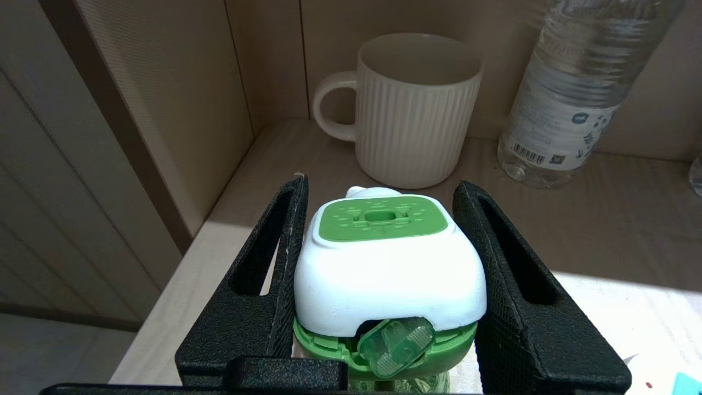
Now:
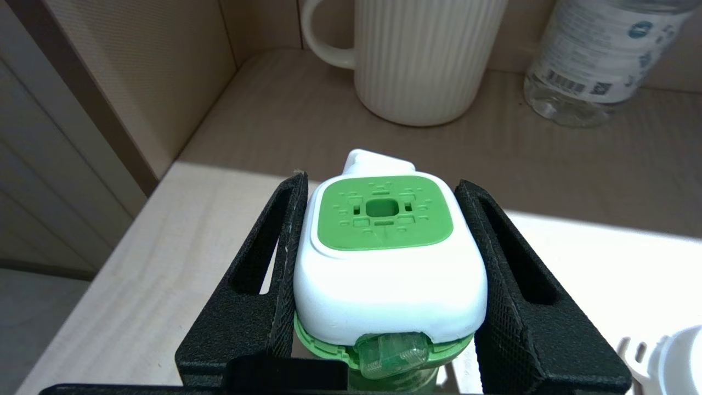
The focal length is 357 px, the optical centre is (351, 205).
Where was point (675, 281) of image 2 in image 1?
[622, 319]
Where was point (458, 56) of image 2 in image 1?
[441, 135]
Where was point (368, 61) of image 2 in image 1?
[367, 134]
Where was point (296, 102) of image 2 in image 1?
[306, 167]
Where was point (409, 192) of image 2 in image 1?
moved
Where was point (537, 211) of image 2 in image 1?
hidden
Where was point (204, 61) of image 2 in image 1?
[231, 135]
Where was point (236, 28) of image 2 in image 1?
[255, 104]
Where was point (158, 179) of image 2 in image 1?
[192, 236]
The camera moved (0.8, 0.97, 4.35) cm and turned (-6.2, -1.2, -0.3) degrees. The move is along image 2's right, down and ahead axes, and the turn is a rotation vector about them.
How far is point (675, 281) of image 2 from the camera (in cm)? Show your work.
In image 1: (622, 319)
Lens distortion: small
Without the rotation = (622, 319) rotated by (6.2, 1.2, 0.3) degrees = (626, 281)
Shift in x = 626 - 675 = -49 px
Pixels from centre = 626 - 351 = 275 px
Depth = (focal length × move right - pixels from centre × move ahead) / shift = (357 × 0.8 - 275 × 4.35) / (-49) = (285.6 - 1196.25) / (-49) = -910.65 / (-49) = 18.6 cm
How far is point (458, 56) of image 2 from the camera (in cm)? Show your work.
In image 1: (441, 135)
Lens distortion: small
Without the rotation = (441, 135) rotated by (6.2, 1.2, 0.3) degrees = (452, 94)
Shift in y = 94 - 56 = 38 px
Pixels from centre = 94 - 205 = -111 px
Depth = (focal length × move down - pixels from centre × move ahead) / shift = (357 × 0.97 - (-111) × 4.35) / 38 = (346.29 - (-482.85)) / 38 = 829.14 / 38 = 21.8 cm
